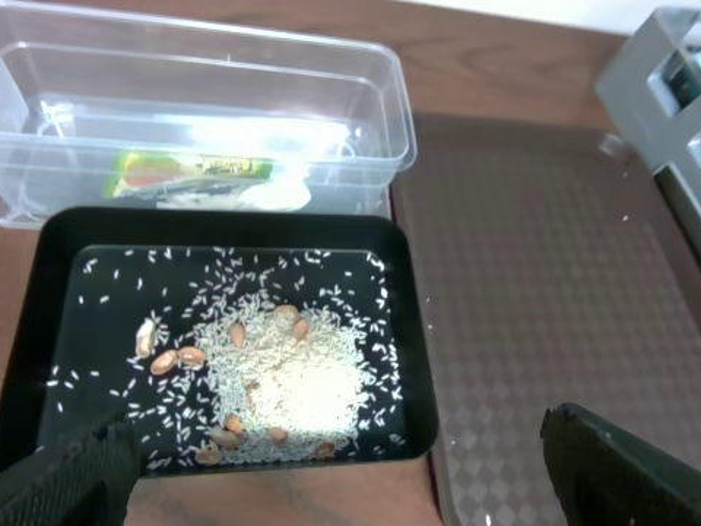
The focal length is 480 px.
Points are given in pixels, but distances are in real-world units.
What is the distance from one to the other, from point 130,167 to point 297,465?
225 mm

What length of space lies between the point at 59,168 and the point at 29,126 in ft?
0.42

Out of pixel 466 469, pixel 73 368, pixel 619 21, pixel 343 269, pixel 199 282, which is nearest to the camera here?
pixel 73 368

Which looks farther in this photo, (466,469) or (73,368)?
(466,469)

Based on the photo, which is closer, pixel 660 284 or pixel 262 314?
pixel 262 314

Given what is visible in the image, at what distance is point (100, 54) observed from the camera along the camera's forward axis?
1.232ft

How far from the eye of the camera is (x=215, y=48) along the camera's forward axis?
38.1 centimetres

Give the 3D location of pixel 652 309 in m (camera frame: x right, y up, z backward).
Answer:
(0.282, -0.043, -0.448)

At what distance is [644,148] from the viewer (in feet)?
1.77

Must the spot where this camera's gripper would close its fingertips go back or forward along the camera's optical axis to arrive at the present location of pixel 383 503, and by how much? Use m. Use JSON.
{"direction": "forward", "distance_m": 0.227}

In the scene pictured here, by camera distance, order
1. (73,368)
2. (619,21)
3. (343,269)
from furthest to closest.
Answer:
1. (619,21)
2. (343,269)
3. (73,368)

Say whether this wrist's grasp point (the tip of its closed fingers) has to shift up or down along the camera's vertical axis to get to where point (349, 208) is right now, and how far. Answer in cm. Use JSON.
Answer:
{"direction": "up", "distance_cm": 7.8}

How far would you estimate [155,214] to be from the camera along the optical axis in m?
0.35

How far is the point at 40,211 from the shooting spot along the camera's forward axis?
36.1 cm

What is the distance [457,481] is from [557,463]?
0.916 ft

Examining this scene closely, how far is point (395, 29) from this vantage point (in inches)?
22.71

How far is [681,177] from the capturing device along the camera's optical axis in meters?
0.50

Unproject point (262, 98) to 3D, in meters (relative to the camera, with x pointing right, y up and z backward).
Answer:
(-0.082, 0.152, -0.435)

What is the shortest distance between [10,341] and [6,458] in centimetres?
9.2

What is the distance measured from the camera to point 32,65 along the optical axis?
37.3cm

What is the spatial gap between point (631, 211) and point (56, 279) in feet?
1.77

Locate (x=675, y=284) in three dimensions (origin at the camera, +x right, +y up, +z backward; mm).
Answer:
(317, -21, -469)

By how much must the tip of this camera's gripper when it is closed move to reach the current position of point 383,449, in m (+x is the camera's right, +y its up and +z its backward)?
(0.027, -0.099, -0.244)

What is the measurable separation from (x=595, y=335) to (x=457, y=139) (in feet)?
0.77

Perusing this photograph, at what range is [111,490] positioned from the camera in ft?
0.29

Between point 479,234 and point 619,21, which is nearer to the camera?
point 479,234

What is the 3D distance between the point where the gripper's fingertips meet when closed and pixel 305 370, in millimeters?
261
